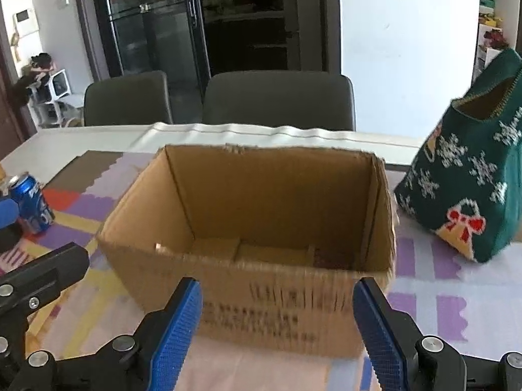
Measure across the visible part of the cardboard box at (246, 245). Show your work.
Actual size ≈ 19.7 cm
Opposite edges: (235, 343), (257, 148)
Size in the image = √((257 − 235)² + (343 − 148)²) = 196 px
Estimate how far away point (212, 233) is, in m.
0.405
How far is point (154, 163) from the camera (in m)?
0.309
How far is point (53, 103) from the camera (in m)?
1.650
